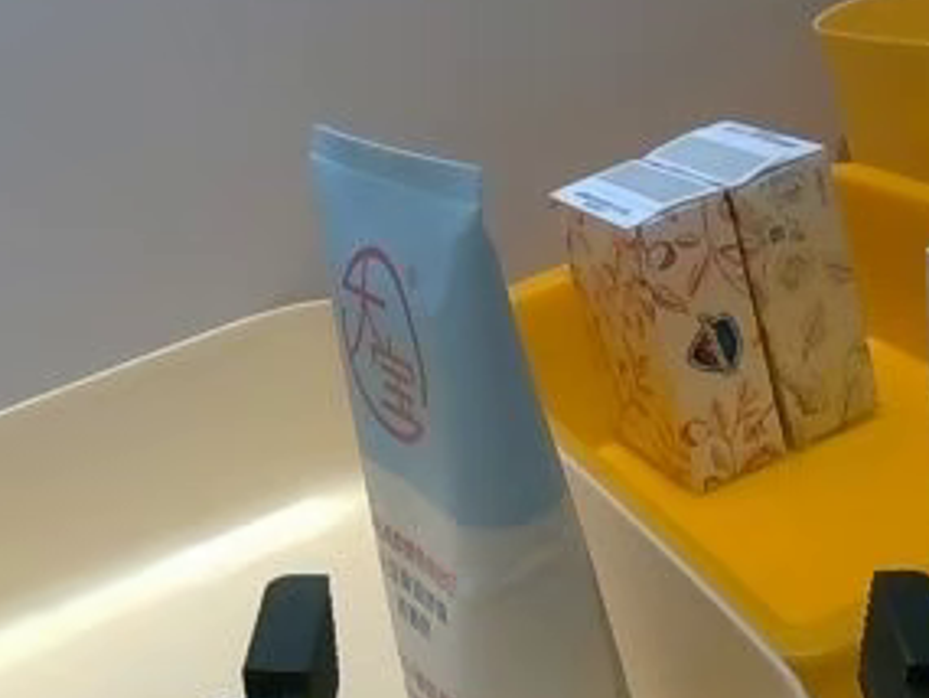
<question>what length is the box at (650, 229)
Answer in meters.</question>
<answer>0.109 meters</answer>
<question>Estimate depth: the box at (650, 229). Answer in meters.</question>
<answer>0.389 meters</answer>
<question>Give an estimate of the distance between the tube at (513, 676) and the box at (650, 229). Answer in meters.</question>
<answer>0.182 meters</answer>
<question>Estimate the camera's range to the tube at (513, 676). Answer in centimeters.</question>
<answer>24.2 centimeters</answer>
